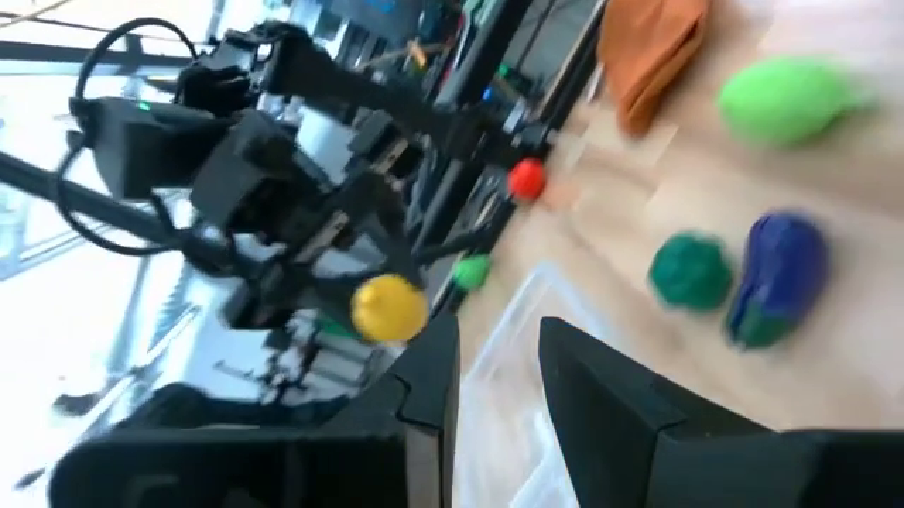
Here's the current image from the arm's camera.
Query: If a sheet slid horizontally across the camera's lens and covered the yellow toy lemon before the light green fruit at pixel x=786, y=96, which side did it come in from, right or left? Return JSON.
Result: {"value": "left"}
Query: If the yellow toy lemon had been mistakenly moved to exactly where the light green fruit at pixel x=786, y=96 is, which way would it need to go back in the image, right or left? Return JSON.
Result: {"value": "left"}
